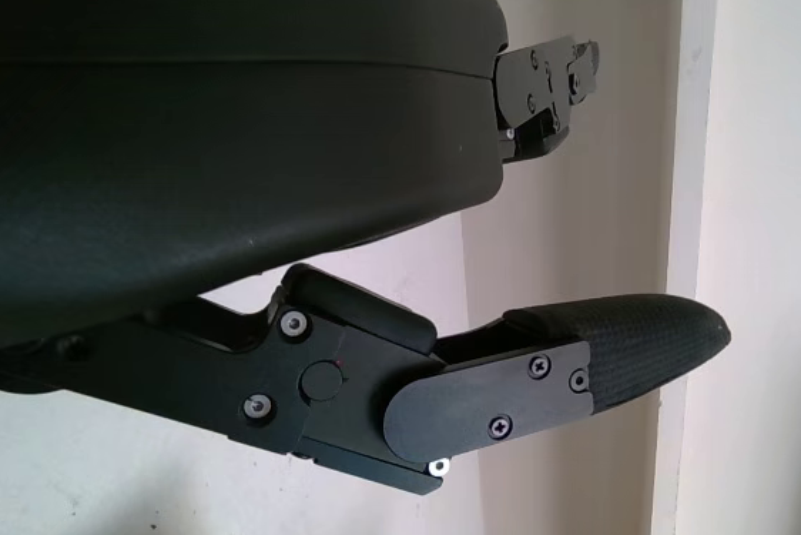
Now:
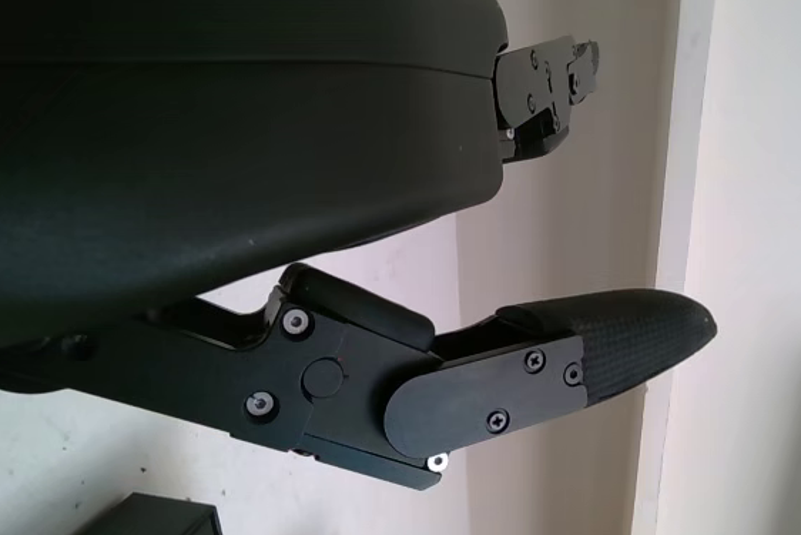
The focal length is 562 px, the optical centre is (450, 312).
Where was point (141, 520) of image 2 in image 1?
out of view
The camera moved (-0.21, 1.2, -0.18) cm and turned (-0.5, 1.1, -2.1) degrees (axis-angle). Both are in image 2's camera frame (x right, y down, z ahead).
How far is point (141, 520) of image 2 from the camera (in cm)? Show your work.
Match in image 1: out of view, so can't triangulate
Depth by eye ≈ 14.9 cm
